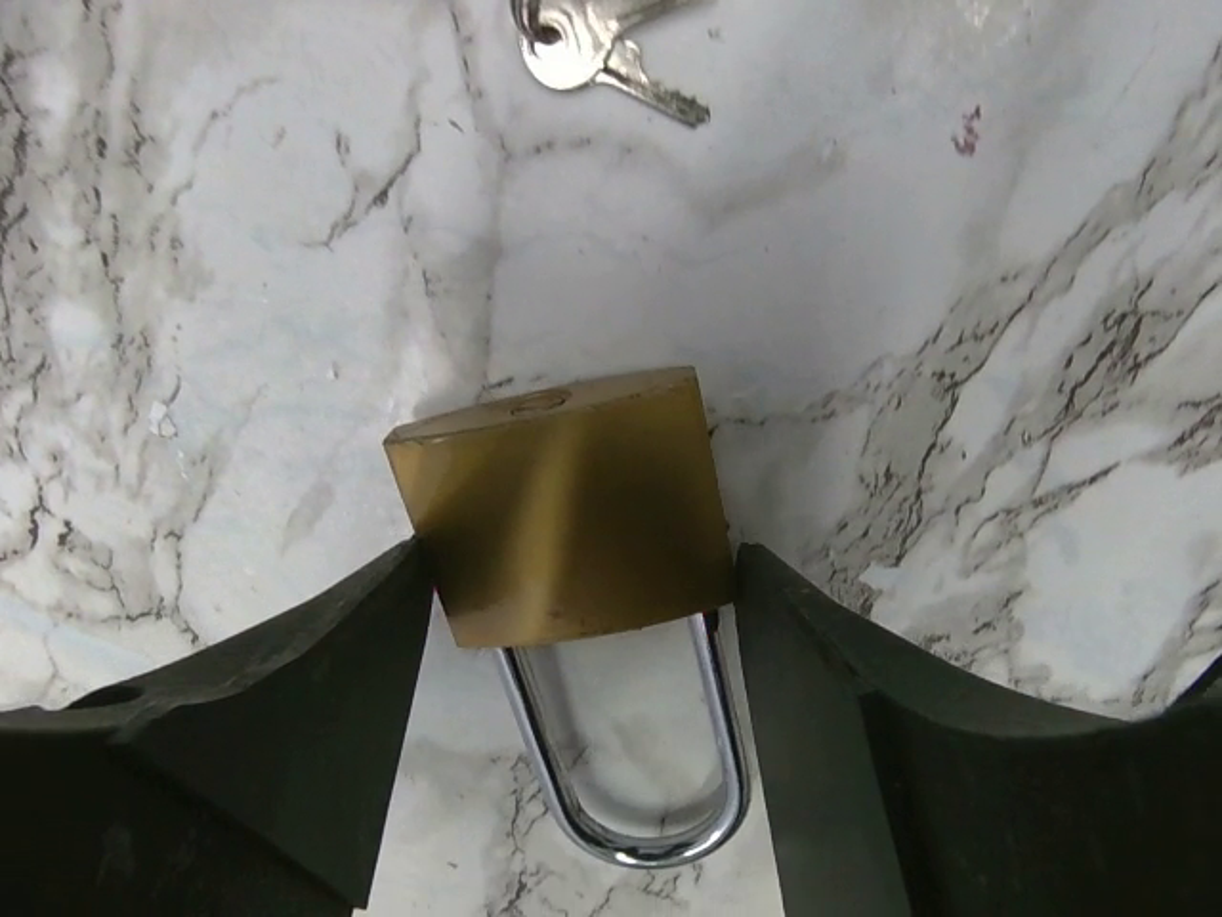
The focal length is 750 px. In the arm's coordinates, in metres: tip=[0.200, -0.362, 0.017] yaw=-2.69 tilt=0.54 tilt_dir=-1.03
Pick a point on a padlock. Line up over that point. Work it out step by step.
Padlock: pixel (566, 514)
Where the gripper would land: (584, 561)
Error right in the picture ≈ -0.001 m
Error up in the picture ≈ 0.016 m
Picture right, in the arm's axes = (cos(yaw), sin(yaw)) = (cos(-2.69), sin(-2.69)) = (-0.900, -0.436)
Picture up, in the arm's axes = (-sin(yaw), cos(yaw)) = (0.436, -0.900)
Move = error right · picture right + error up · picture up = -0.001 · (-0.900, -0.436) + 0.016 · (0.436, -0.900) = (0.008, -0.014) m
New position = tip + move = (0.200, -0.362) + (0.008, -0.014) = (0.208, -0.376) m
Length of the move = √(0.008² + (-0.014)²) = 0.016 m
Lined up before moving (within 0.02 m)? 0.016 < 0.02, so yes
